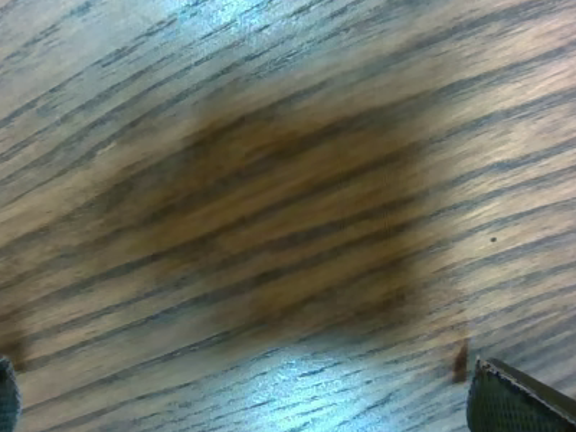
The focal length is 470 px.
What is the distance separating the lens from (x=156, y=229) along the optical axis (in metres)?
0.094

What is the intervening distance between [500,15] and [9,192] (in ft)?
0.332

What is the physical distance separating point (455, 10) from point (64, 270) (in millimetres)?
93

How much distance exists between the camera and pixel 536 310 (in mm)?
105

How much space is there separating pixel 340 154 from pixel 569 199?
0.156 ft

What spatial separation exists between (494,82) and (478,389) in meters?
0.060

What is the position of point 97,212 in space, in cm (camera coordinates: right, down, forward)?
(-3.9, -0.1, 9.2)

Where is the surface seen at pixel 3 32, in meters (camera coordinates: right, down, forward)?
(-0.054, -0.035, 0.083)

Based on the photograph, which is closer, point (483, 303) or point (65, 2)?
point (65, 2)

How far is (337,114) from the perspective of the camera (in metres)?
0.092

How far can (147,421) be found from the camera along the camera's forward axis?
0.343 ft

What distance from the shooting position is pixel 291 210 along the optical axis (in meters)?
0.095

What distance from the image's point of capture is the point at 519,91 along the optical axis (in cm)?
9.4

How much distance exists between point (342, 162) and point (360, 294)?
29 mm

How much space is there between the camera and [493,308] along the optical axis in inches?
4.11

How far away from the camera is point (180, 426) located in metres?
0.105

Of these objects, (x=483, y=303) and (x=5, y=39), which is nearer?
(x=5, y=39)

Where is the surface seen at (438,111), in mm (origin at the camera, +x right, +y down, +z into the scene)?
(29, -20, 93)

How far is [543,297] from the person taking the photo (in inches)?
4.12

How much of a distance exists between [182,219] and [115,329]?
0.029 metres
